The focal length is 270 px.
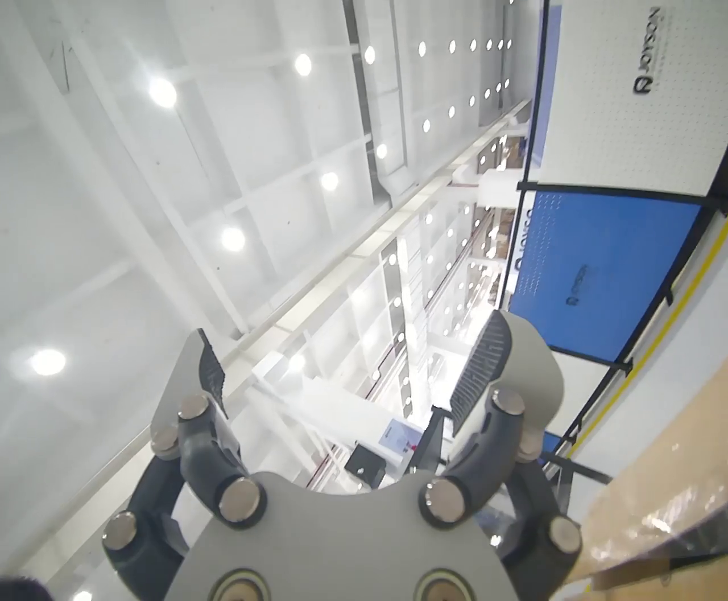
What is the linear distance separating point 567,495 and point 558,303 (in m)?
1.999

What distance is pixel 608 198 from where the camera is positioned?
5.266 feet

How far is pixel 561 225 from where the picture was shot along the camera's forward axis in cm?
184.0

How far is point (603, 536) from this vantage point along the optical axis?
0.837 ft

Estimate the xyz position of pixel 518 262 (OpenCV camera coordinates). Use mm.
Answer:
(1358, -357, 2158)

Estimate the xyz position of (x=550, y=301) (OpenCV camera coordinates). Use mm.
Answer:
(1642, -46, 2177)

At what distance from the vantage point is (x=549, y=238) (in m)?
1.931

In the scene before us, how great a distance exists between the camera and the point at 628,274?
5.776 ft

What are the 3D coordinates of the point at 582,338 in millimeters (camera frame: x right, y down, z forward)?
(1927, 248, 2191)

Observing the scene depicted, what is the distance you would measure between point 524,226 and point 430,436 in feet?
6.241

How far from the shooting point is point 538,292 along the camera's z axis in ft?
7.188

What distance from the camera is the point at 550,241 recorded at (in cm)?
193.4

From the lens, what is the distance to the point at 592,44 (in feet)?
4.078

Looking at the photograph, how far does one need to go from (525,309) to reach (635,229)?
95.3cm

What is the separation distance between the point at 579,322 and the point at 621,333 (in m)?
0.288

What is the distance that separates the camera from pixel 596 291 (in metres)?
1.935
